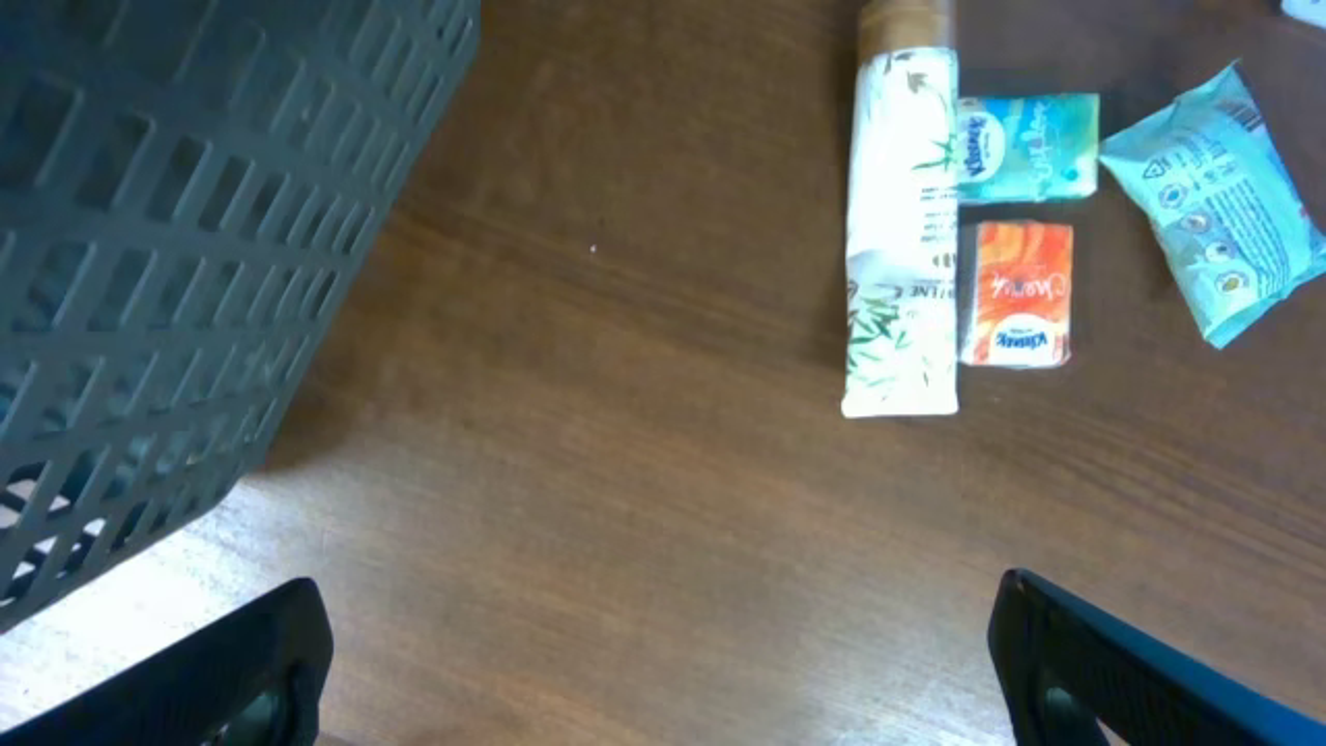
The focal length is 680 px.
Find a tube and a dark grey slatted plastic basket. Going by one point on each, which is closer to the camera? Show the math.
Tube: at (904, 133), depth ≈ 32.8 cm
Dark grey slatted plastic basket: at (218, 123), depth ≈ 19.8 cm
Depths: 19.8 < 32.8
Answer: dark grey slatted plastic basket
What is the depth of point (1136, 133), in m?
0.349
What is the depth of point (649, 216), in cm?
37.7
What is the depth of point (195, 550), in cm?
39.1
